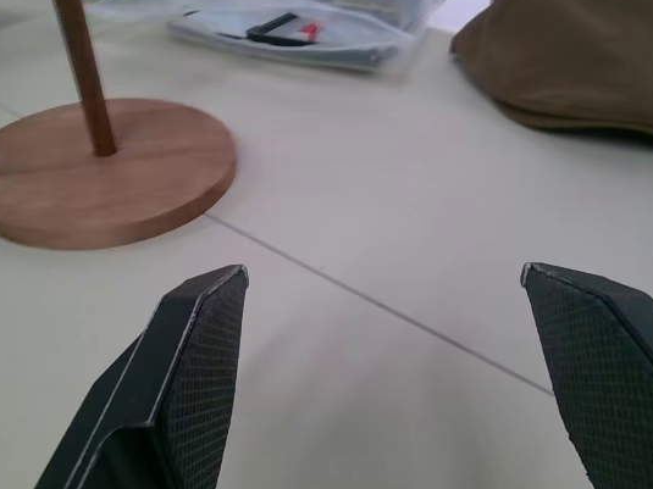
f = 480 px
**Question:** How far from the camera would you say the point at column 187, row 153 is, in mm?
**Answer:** 284 millimeters.

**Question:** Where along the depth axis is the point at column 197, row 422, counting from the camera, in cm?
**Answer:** 6.7 centimeters.

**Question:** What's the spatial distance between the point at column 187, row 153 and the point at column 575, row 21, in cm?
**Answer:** 29.1 centimeters.

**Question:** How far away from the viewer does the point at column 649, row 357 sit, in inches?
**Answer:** 2.5 inches.

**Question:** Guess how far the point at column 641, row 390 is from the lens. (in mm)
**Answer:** 64 millimeters.

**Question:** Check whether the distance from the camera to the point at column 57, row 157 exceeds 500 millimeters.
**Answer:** No.

